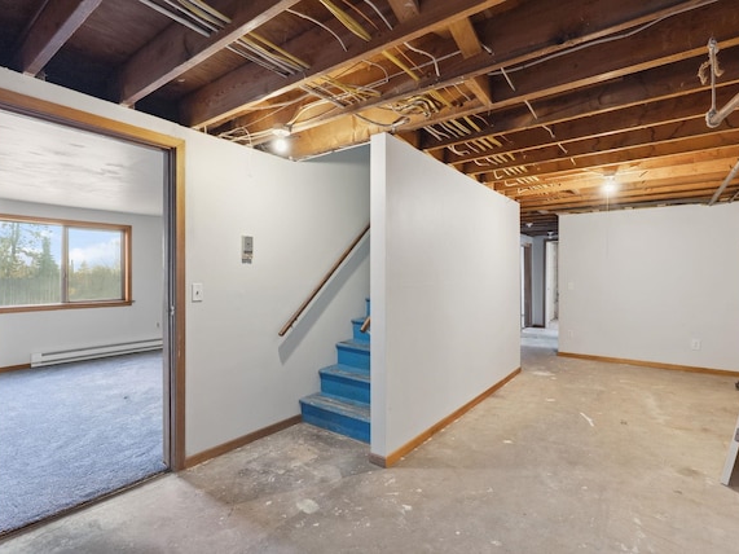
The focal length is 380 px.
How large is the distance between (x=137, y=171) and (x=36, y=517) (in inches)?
123

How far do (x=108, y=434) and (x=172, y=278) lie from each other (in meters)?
1.60

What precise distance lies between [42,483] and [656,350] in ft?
21.4

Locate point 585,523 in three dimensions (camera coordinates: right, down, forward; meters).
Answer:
(1.10, 1.25, 1.91)

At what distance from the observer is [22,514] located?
80.7 inches

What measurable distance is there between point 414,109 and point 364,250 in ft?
5.85

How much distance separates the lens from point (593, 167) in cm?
360

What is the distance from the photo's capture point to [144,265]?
6.46 meters

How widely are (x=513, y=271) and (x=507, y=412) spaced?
182cm

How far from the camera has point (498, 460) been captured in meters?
2.58

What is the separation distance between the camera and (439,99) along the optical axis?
2356 mm

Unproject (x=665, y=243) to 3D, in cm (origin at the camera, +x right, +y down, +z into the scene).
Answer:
(403, -45, 508)

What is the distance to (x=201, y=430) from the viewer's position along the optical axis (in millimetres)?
2591

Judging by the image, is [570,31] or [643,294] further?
[643,294]

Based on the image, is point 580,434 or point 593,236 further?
point 593,236

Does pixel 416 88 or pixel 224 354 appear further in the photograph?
pixel 224 354

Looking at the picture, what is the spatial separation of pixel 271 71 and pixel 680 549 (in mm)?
3100

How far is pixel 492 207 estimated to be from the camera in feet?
13.3

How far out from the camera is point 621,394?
3960 millimetres

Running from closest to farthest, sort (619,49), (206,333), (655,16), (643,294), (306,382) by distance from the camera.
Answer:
1. (655,16)
2. (619,49)
3. (206,333)
4. (306,382)
5. (643,294)

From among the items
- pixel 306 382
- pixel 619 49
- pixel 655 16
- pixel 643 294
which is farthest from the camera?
pixel 643 294

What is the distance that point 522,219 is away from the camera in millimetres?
6915

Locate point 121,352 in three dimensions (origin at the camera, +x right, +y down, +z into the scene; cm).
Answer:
(-390, 119, 616)
